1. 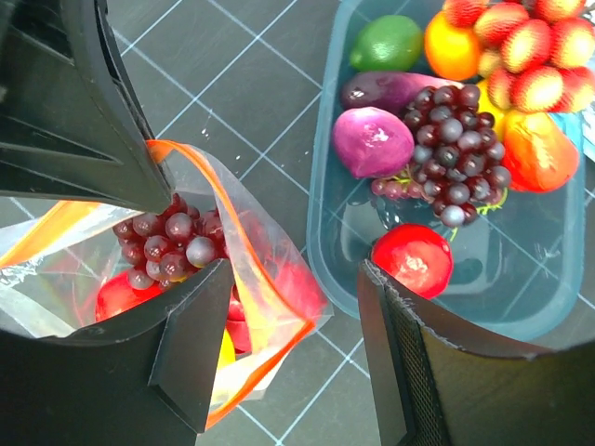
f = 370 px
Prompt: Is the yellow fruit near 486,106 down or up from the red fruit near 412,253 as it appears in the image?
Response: up

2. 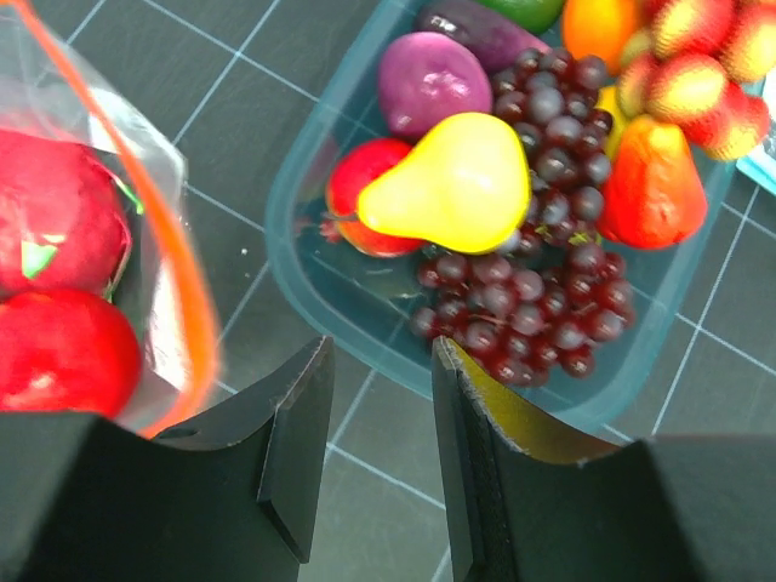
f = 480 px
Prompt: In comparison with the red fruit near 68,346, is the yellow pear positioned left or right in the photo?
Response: right

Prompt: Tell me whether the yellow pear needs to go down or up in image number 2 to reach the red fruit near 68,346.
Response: down

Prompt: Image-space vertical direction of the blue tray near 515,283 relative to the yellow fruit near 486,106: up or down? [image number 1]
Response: down

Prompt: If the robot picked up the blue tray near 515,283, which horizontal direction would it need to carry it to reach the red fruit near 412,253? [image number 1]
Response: left

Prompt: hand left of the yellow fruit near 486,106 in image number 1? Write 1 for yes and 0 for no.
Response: 1

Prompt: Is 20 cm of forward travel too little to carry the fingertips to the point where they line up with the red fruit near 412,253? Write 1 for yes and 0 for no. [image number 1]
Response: 0

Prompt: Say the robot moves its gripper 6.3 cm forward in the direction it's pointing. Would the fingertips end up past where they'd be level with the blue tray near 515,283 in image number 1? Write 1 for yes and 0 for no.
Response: 0

